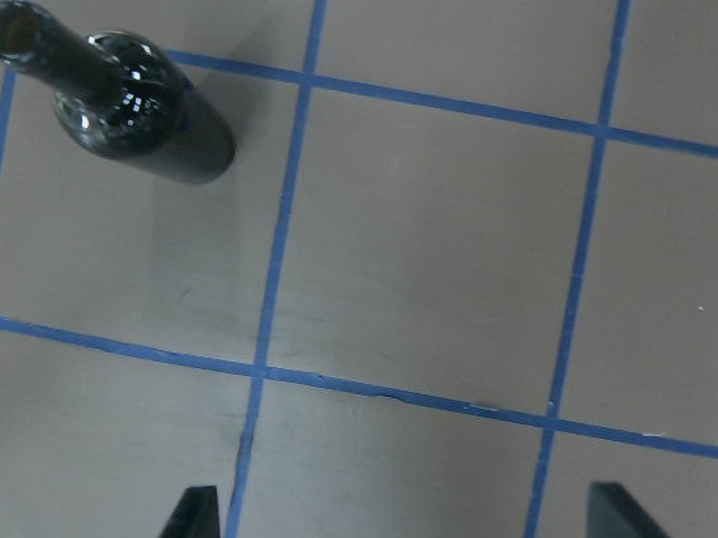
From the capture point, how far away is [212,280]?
1.612 ft

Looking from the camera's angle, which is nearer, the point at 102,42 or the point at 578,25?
the point at 102,42

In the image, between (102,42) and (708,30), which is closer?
(102,42)

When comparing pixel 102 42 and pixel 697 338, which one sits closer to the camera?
pixel 102 42

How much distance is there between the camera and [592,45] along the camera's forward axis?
48.8cm

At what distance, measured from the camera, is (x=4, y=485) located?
0.493 metres

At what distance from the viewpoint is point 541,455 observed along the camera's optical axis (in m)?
0.491

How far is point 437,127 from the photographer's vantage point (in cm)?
48.9

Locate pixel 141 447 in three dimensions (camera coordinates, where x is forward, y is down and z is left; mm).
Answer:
(492, 146, 179)

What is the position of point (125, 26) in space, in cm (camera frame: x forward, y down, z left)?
(49.0, -19.6, 18.9)

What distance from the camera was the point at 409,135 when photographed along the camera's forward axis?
0.489 m

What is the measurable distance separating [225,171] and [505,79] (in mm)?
238

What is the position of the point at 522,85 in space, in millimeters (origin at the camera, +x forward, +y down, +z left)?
(488, -147, -131)

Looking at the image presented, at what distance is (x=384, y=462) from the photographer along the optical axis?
0.491 metres

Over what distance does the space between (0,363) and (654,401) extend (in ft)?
1.757

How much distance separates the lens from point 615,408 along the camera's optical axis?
49.0cm

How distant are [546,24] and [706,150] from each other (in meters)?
0.164

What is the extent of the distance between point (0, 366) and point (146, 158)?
263 millimetres

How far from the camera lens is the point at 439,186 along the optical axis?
1.606 feet

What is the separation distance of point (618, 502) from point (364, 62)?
1.381ft

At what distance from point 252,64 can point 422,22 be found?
0.141 m
